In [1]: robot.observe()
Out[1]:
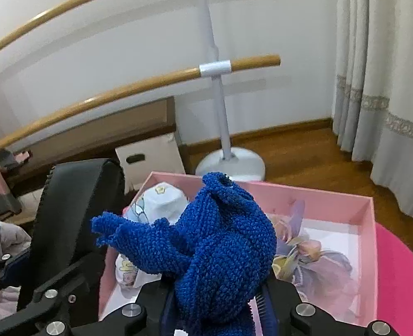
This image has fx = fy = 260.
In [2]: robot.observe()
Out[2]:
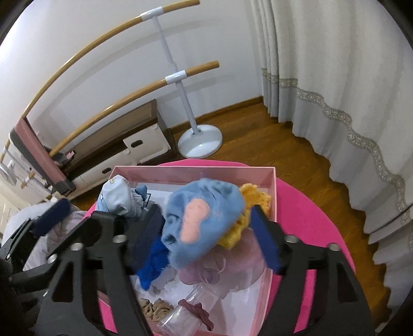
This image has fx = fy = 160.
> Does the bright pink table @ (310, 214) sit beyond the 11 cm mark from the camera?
Yes
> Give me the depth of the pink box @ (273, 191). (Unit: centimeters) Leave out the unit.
19
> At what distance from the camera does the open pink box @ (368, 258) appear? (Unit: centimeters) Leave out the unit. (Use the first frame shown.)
21
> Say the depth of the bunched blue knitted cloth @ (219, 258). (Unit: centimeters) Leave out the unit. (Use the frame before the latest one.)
7
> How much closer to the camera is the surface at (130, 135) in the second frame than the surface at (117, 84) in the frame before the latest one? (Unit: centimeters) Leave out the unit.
26
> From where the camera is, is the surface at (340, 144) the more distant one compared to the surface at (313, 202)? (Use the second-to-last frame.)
Yes
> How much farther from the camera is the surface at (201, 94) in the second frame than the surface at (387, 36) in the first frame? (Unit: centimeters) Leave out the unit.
55
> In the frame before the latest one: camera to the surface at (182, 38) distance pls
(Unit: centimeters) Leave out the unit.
122
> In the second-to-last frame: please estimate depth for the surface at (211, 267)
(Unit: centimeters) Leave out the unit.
7
